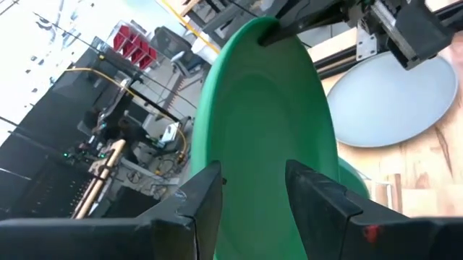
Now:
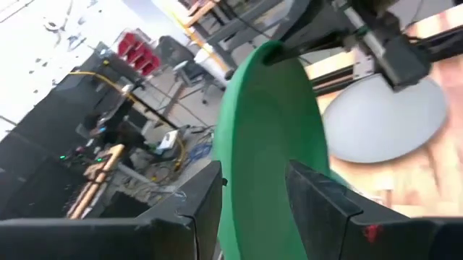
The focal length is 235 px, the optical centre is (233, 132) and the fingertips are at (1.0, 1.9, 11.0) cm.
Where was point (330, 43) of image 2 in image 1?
[333, 17]
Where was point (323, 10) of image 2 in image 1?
out of view
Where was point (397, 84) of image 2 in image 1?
[411, 59]
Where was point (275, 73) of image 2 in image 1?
[273, 54]
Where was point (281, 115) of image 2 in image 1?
[284, 101]
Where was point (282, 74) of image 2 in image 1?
[280, 56]
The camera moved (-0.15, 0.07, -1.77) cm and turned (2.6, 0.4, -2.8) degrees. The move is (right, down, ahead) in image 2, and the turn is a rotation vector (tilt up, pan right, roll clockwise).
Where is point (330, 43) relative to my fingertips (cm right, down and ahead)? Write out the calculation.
Match in image 1: (333, 17)
Lens distortion: small
Without the rotation = (333, 17) rotated by (-2.6, -0.4, 2.8) degrees = (334, 35)
Parallax in y = 35 - 43 = -8 px, too small to triangulate
Depth by eye ≈ 21.0 cm
Right of the camera = (x - centre x) * depth / focal length = (330 - 233) * 21.0 / 235 = 8.7 cm
Down from the camera = (y - centre y) * depth / focal length = (43 - 132) * 21.0 / 235 = -8.0 cm
From the fingertips = (right, down, depth) - fingertips = (8.7, -8.0, 21.0) - (1.0, 1.9, 11.0) = (7.7, -9.9, 10.0) cm
Is that point where the fingertips would close? no
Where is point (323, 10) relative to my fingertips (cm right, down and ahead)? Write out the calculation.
Match in image 1: out of view, so can't triangulate
Depth by eye ≈ 18.5 cm
Right of the camera = (x - centre x) * depth / focal length = (323 - 233) * 18.5 / 235 = 7.1 cm
Down from the camera = (y - centre y) * depth / focal length = (10 - 132) * 18.5 / 235 = -9.6 cm
From the fingertips = (right, down, depth) - fingertips = (7.1, -9.6, 18.5) - (1.0, 1.9, 11.0) = (6.1, -11.5, 7.5) cm
Is that point where the fingertips would close? no
